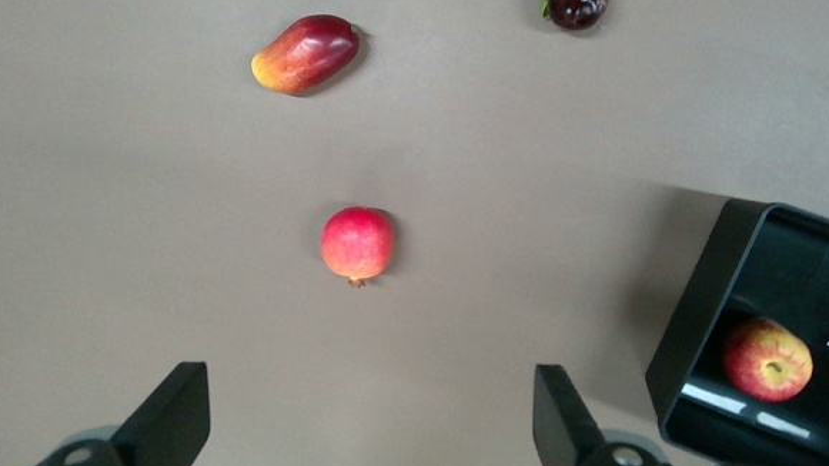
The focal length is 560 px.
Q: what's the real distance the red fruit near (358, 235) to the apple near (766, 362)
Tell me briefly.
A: It's about 40.9 centimeters.
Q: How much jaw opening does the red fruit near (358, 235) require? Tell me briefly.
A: Somewhere near 8.0 centimeters.
